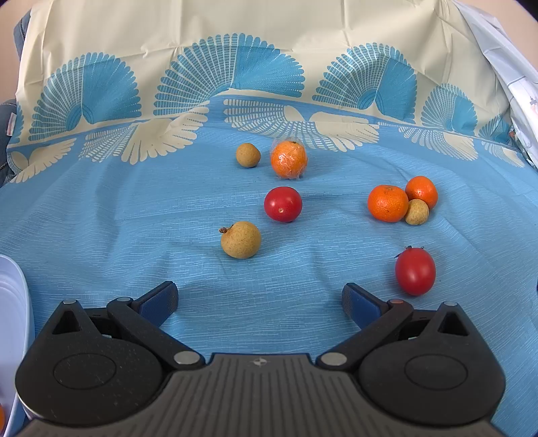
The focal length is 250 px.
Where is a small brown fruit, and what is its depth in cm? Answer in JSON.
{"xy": [248, 155], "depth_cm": 26.2}
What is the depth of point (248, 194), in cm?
22.7
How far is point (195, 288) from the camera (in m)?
0.147
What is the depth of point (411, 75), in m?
0.387
